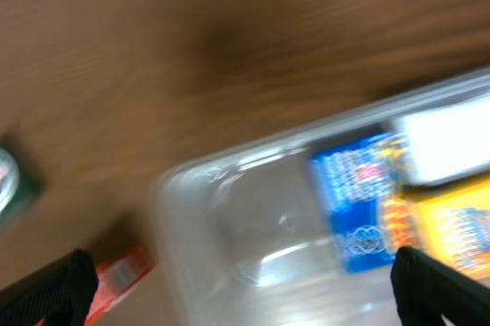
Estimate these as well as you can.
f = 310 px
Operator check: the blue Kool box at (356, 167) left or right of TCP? right
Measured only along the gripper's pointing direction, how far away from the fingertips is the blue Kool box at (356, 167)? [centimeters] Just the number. 14.3
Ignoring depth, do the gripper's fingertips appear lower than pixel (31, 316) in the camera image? no
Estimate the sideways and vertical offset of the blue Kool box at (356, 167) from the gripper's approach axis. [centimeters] right: 9.4 / down: 4.5
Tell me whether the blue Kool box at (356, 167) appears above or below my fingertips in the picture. above
